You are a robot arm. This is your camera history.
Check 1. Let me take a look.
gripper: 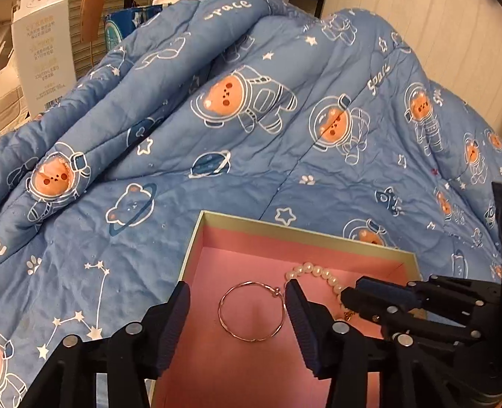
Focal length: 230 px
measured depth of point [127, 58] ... 0.239m.
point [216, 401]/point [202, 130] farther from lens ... Point [202, 130].
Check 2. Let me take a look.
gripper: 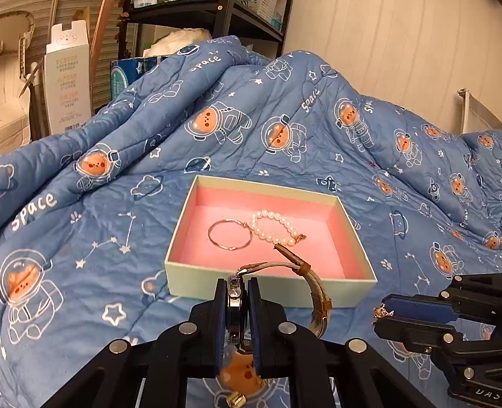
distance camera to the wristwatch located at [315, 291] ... 0.120m.
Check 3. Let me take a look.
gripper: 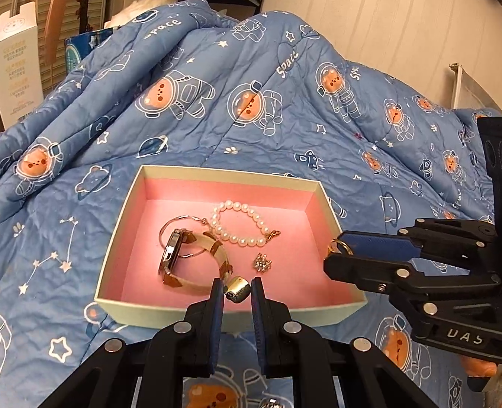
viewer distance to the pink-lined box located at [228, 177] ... 0.240m.
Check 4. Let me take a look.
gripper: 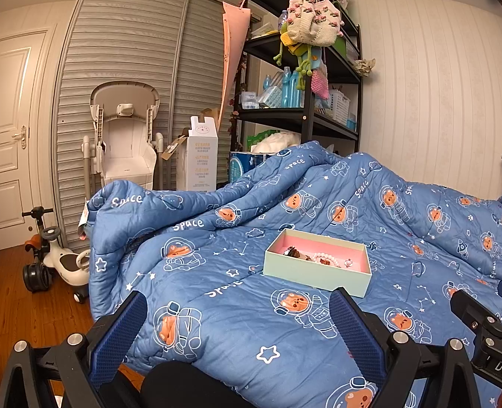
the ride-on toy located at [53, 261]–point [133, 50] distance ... 1.507m.
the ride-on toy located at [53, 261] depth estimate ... 0.970m.
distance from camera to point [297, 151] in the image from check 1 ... 0.277m.
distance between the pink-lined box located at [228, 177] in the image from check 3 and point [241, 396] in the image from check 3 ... 0.204m.
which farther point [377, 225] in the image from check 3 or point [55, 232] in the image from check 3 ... Point [377, 225] in the image from check 3.
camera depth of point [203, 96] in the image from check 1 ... 0.224m.
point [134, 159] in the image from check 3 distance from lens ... 0.290m.
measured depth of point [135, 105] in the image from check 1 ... 0.194m.
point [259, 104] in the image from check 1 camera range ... 0.231m.
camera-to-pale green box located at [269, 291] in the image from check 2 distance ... 0.189m.
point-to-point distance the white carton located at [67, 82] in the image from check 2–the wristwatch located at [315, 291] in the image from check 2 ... 0.611m.
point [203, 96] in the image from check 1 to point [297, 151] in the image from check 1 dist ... 0.129m.
